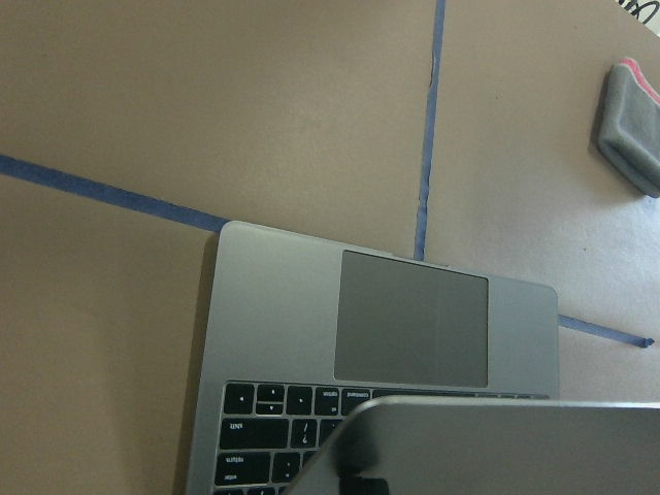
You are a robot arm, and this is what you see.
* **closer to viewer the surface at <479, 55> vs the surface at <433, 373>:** The surface at <433, 373>
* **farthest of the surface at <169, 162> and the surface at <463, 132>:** The surface at <463, 132>
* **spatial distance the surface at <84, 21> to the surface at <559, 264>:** 16.5 in
